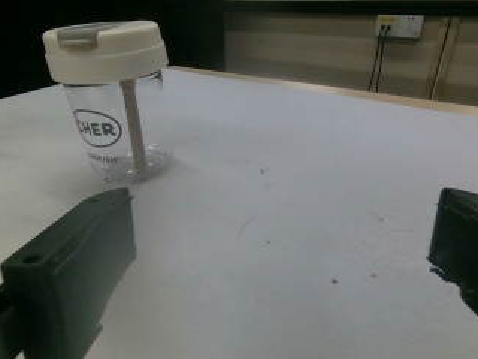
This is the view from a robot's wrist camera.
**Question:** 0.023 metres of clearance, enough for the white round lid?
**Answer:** no

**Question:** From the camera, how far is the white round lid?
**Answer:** 0.210 metres

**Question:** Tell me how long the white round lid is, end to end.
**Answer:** 0.077 metres

